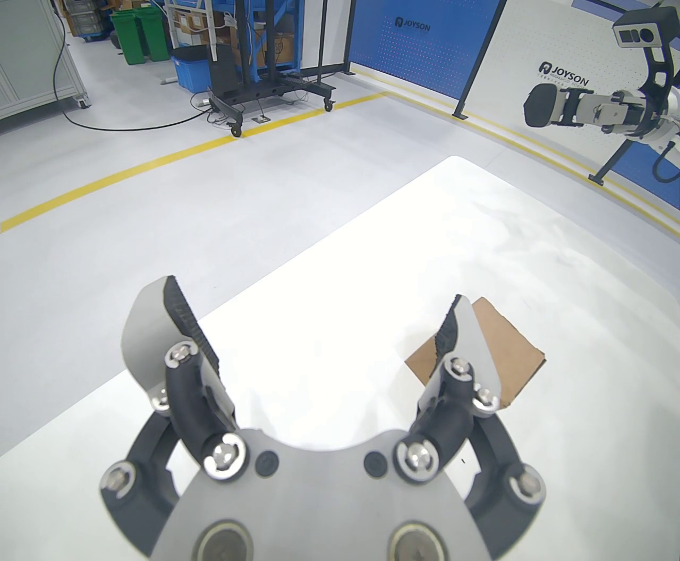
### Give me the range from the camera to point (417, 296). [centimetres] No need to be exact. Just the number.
36

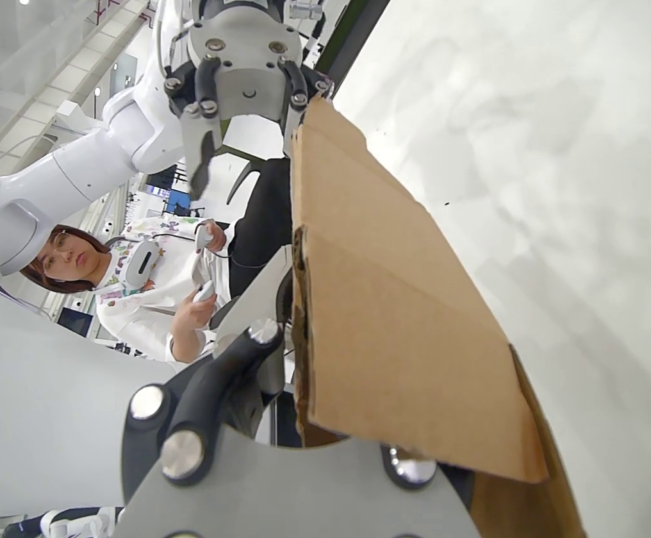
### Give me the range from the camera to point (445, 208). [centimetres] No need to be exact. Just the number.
30

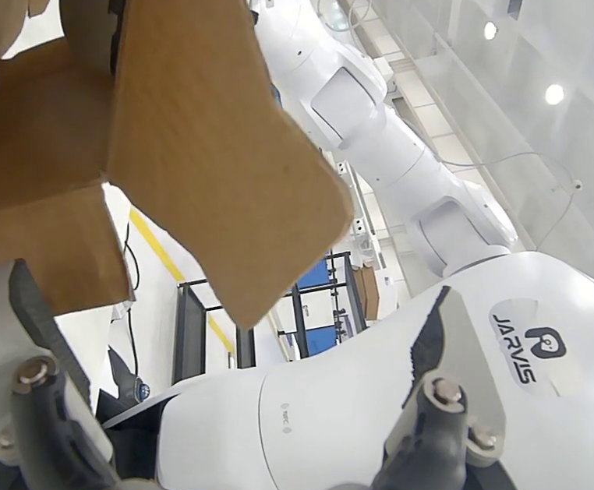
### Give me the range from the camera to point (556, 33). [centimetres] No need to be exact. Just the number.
381

